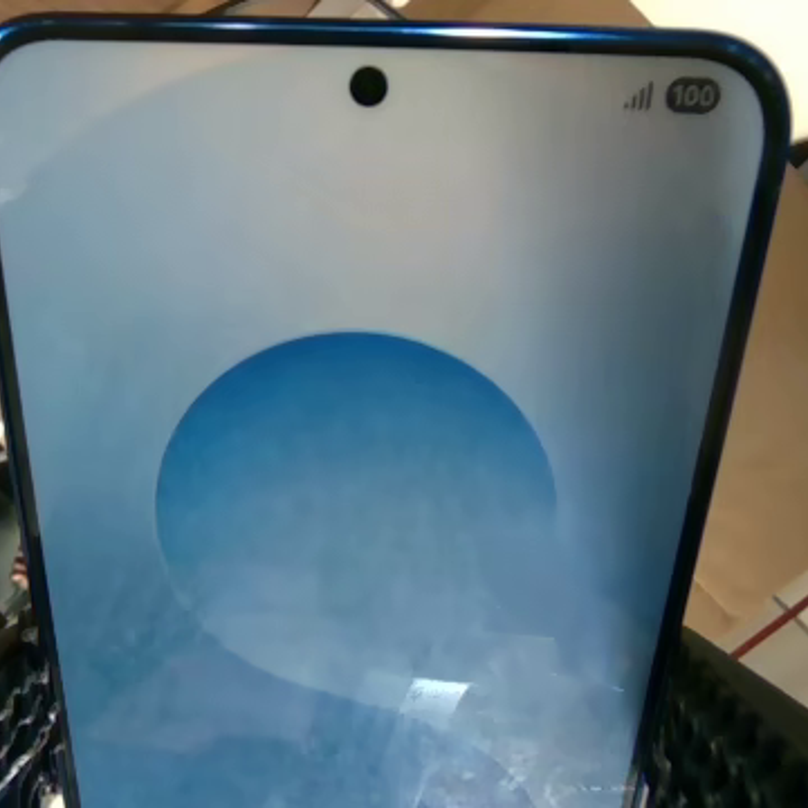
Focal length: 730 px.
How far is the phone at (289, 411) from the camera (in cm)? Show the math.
Physical size ≈ 7.6 cm
Edge pixels: (3, 411), (728, 411)
Apparent size = 728 - 3 = 725 px
Distance from the camera = focal length × physical size / apparent size = 730 × 7.6 / 725 = 7.7 cm
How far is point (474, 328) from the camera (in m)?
0.07
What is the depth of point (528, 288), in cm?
7.2
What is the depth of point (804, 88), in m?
0.70
